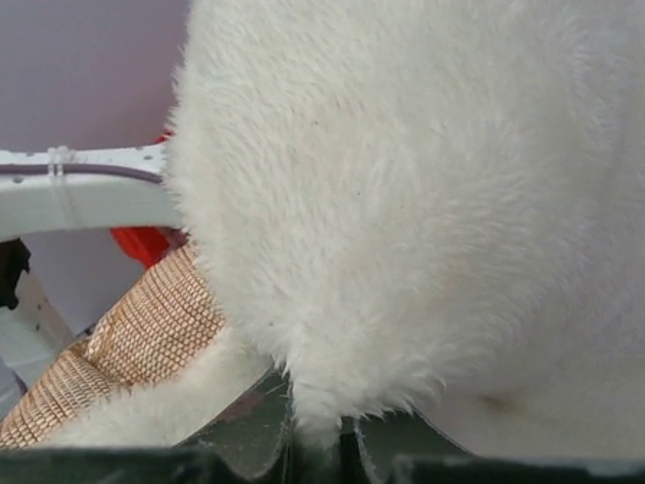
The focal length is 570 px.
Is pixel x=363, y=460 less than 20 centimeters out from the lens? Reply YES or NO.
YES

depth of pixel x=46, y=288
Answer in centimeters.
90.4 centimeters, roughly.

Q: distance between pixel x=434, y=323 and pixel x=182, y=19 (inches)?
About 33.7 inches, straight-line.

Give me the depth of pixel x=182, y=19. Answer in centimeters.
85.2 centimeters from the camera.

